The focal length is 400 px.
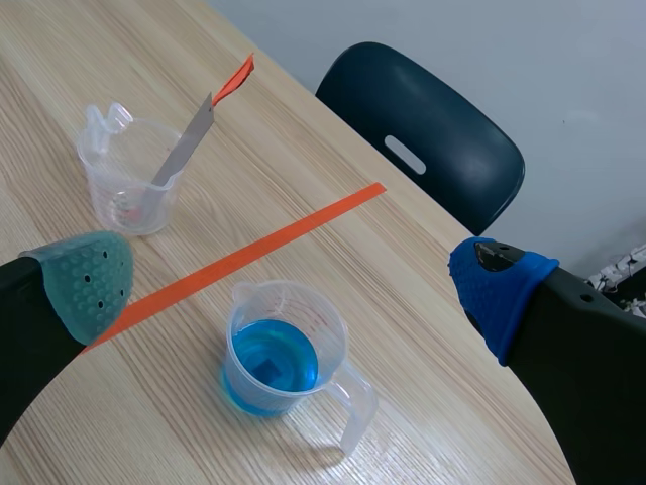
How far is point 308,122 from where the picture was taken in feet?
2.090

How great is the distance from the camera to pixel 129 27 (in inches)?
24.71

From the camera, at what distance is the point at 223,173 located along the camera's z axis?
502 mm

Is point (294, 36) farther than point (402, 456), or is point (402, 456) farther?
point (294, 36)

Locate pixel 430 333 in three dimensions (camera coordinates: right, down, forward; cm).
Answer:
(11.7, 10.8, 45.8)

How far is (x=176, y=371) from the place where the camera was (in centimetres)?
33.5

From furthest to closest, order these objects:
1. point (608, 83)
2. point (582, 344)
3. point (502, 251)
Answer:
point (608, 83), point (502, 251), point (582, 344)

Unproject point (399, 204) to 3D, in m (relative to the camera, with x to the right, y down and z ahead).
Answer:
(0.104, -0.054, 0.589)

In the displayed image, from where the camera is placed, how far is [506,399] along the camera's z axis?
438 mm

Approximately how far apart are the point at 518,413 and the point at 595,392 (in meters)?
0.430

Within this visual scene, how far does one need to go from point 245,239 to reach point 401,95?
0.476 m

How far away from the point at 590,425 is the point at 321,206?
18.38 inches

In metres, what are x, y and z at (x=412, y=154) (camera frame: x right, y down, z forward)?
(0.169, -0.176, 0.806)

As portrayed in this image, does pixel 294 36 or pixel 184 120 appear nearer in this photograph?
pixel 184 120

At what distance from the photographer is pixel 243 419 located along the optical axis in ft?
1.081

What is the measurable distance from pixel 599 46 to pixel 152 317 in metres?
1.003

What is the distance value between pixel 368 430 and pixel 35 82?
0.560 m

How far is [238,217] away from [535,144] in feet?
2.843

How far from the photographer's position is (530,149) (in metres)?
1.020

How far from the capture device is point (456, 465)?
0.370m

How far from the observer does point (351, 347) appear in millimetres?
410

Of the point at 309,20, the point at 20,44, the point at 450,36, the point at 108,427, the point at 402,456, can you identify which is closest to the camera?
the point at 108,427

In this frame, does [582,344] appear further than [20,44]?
No
